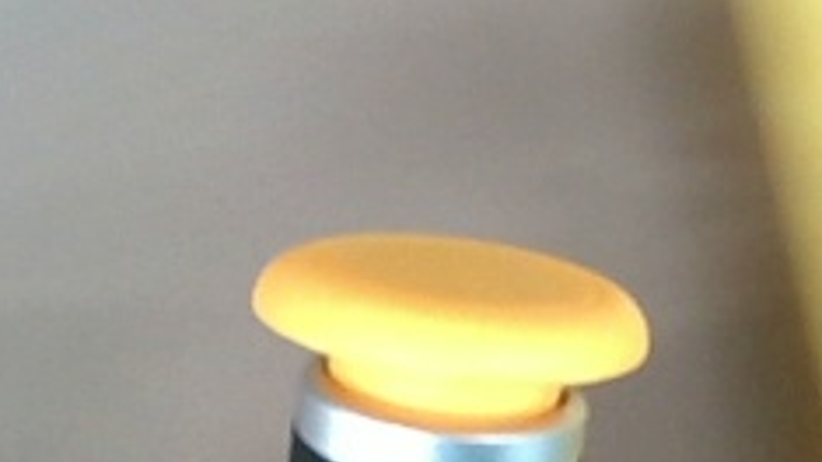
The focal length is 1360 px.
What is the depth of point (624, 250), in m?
0.272
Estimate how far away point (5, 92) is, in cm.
25.9
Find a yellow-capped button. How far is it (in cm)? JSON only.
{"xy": [452, 330], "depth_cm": 12.6}
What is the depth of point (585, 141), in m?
0.267
